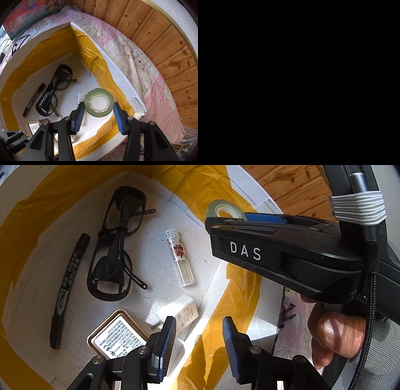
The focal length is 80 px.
Need the closer of the spot at (73, 69) and the pink bear-print cloth seen at (142, 64) to the camera. Answer: The spot at (73, 69).
How far is the spot at (147, 55) from me, looking through this camera? Report lengths in meters. Answer: About 0.277 m.
Is it more than 0.04 m from the camera to the spot at (147, 131)? True or false? Answer: True.
Is the spot at (124, 142) more than 0.1 m from where the picture was taken? True or false? Answer: True.
The spot at (36, 112) is how far from the camera? Report lengths in meters. Answer: About 0.149 m.
In three-dimensional space, how far apart are the spot at (72, 96) and the pink bear-print cloth seen at (142, 64)? Report lengths in meters. Answer: About 0.276 m.
